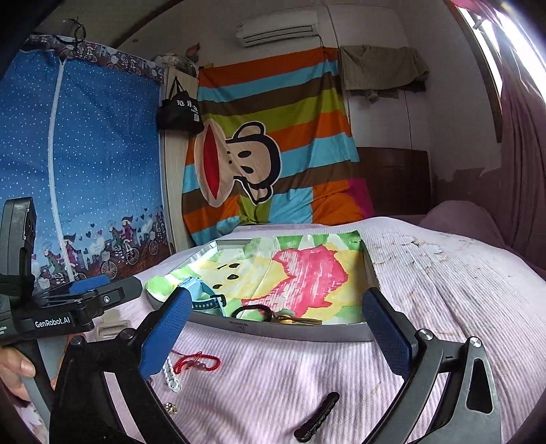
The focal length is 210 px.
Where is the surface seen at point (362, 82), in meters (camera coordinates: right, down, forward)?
(0.699, -1.178, 1.252)

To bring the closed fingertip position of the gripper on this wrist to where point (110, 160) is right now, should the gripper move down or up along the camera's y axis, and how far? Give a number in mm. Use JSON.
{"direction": "up", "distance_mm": 389}

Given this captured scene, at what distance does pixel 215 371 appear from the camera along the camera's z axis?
185 mm

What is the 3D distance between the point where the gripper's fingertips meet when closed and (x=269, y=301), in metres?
0.192

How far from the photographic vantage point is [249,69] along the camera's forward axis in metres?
1.430

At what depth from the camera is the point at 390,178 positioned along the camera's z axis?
141.0 cm

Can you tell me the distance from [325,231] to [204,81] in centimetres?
177.5

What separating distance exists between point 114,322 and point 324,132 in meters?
1.575

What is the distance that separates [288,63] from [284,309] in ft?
6.302

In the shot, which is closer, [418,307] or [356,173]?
[418,307]

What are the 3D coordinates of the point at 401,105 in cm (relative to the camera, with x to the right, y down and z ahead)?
(105.4, -103.5, 127.7)

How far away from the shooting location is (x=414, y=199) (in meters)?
1.375

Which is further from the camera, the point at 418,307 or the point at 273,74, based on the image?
the point at 273,74

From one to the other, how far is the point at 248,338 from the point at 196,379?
0.083 meters

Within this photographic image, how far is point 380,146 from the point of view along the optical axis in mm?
1416

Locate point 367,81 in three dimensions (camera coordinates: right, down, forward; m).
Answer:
(0.741, -1.183, 1.238)

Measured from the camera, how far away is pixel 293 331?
0.710ft

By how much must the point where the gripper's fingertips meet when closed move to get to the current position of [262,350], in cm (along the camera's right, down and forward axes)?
(-1.4, 10.0, 8.1)

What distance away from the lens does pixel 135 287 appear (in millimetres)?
139

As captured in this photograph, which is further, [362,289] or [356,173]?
[356,173]

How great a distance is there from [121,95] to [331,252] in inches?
51.02

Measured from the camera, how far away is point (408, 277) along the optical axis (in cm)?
28.7

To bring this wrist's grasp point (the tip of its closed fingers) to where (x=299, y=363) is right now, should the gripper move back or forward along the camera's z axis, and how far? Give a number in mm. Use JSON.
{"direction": "forward", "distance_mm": 58}

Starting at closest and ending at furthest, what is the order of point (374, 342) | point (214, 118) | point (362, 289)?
point (374, 342) → point (362, 289) → point (214, 118)

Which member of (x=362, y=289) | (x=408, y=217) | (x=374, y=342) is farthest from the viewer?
(x=408, y=217)

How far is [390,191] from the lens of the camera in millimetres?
1425

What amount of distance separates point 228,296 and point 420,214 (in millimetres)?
1635
